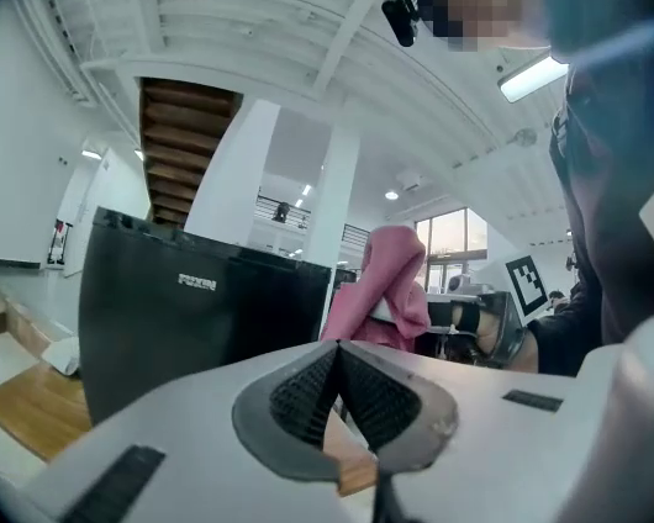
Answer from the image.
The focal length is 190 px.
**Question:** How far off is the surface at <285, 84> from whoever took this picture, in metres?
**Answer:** 1.178m

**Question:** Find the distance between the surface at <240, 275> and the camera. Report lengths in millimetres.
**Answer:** 265mm

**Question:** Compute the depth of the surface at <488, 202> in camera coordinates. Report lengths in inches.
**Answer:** 89.7in

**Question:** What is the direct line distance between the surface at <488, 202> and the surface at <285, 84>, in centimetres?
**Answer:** 317.2cm

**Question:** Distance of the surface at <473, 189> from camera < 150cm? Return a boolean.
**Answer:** false

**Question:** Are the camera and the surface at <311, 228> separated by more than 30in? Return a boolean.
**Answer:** true

